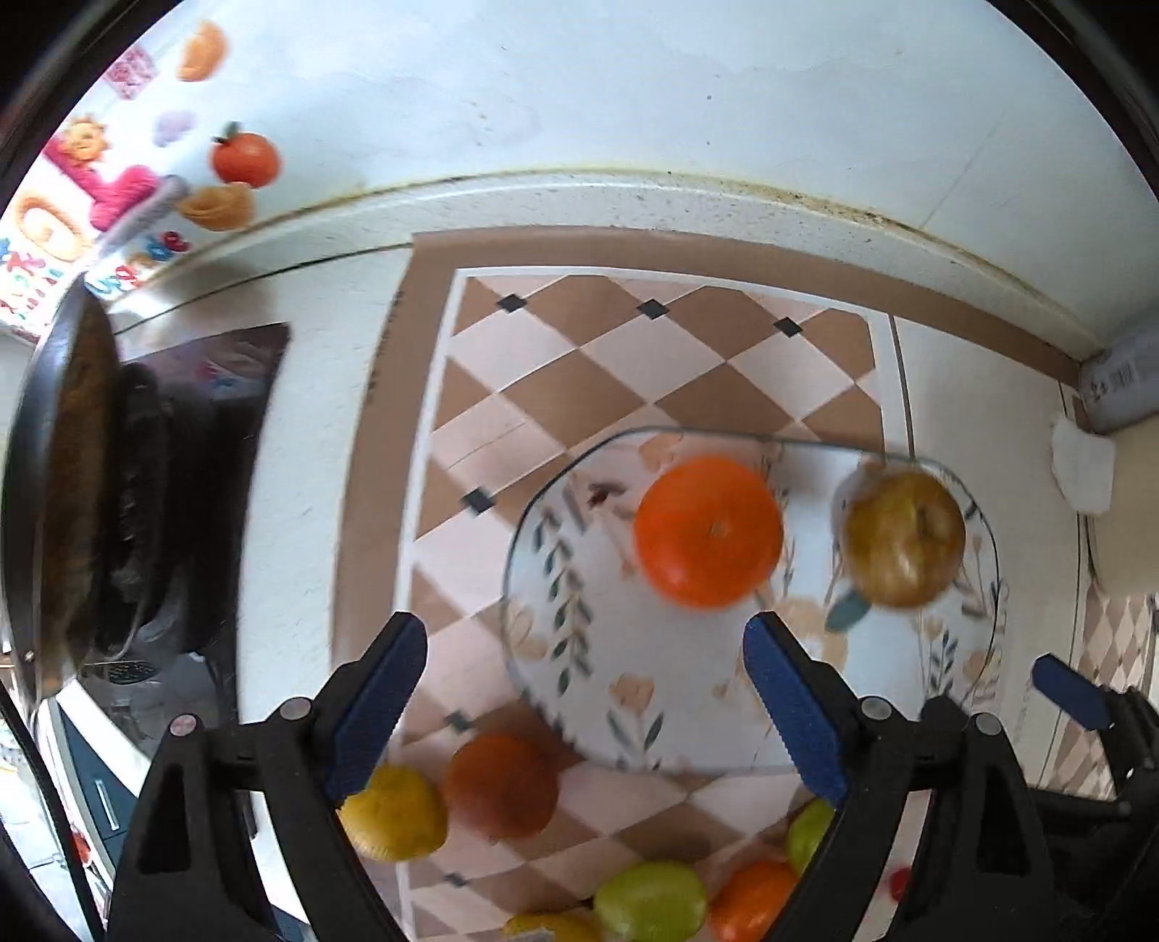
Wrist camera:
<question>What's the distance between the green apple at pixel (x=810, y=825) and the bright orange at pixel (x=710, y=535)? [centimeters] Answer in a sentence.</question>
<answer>The actual distance between the green apple at pixel (x=810, y=825) and the bright orange at pixel (x=710, y=535) is close to 17.3 cm.</answer>
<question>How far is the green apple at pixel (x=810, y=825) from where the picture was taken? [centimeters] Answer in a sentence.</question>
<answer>The z-distance from the camera to the green apple at pixel (x=810, y=825) is 16.0 cm.</answer>
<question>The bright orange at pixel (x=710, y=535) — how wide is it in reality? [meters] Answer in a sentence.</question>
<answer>The span of the bright orange at pixel (x=710, y=535) from edge to edge is 0.060 m.</answer>
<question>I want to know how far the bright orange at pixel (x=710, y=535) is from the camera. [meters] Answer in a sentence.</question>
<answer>Along the camera's viewing axis, the bright orange at pixel (x=710, y=535) is 0.162 m out.</answer>
